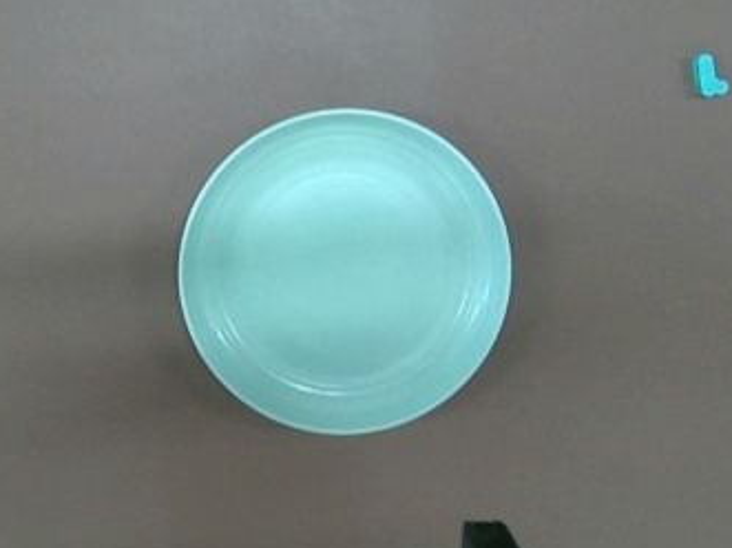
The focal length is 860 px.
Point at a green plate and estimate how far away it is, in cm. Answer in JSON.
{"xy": [343, 246], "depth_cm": 52.9}
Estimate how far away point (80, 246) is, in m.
0.54
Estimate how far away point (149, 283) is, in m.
0.54
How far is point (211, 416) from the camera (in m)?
0.55
